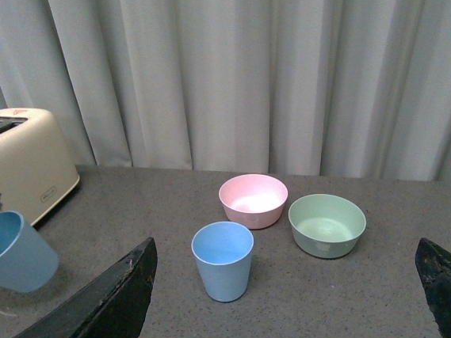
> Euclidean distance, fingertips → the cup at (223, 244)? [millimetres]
342 mm
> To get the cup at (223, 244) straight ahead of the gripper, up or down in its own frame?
down
